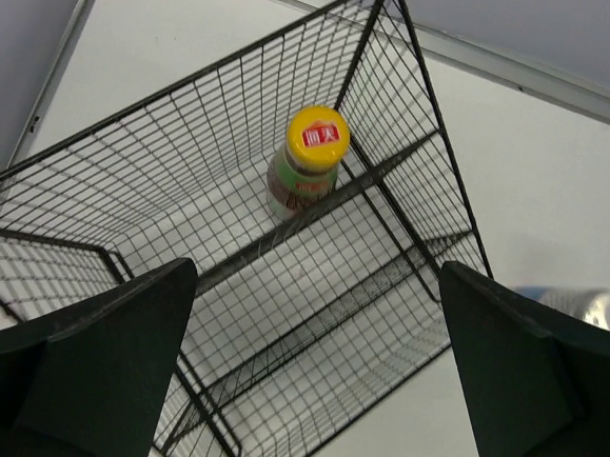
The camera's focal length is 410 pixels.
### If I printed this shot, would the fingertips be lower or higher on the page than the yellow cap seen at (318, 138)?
In the shot, the fingertips appear lower than the yellow cap seen at (318, 138).

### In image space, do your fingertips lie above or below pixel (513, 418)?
The fingertips appear above pixel (513, 418) in the camera image.

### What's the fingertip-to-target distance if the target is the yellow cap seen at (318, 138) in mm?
Around 88 millimetres, I'd say.

